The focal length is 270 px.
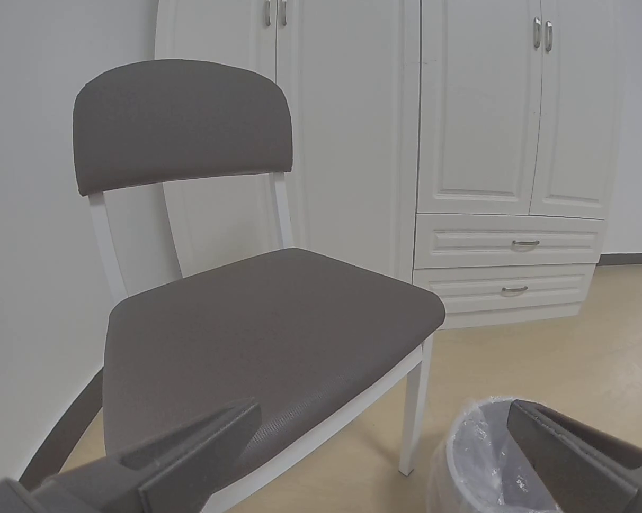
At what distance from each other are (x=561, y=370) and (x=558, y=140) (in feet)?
2.501

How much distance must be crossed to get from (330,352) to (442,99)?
752mm

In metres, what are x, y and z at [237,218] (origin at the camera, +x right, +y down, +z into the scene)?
(-0.260, -0.118, 0.852)

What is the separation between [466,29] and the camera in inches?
22.82

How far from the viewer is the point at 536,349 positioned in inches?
28.99

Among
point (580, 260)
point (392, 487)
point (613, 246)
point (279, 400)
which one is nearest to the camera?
point (279, 400)

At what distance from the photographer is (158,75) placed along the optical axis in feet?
1.245

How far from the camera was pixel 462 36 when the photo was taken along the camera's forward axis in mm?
590

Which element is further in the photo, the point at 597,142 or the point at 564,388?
the point at 597,142

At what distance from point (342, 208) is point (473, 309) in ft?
1.955

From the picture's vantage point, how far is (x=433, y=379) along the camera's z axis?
0.723 m

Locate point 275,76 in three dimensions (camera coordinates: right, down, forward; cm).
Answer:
(-14.3, -49.7, 70.2)

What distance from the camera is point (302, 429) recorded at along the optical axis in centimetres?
19.1

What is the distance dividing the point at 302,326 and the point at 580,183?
40.64 inches

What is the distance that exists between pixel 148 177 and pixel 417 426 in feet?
1.989

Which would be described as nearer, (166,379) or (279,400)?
(279,400)

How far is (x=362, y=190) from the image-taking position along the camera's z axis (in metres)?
0.789

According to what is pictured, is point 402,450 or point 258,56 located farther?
point 258,56

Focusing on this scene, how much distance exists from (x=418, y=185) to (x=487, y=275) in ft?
1.323

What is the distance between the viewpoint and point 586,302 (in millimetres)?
931

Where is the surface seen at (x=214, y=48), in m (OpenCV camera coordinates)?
(-0.332, -0.594, 0.682)

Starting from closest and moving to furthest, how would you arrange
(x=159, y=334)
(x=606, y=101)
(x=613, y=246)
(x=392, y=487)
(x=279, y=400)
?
(x=279, y=400)
(x=159, y=334)
(x=392, y=487)
(x=606, y=101)
(x=613, y=246)

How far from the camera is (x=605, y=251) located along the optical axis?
47.47 inches
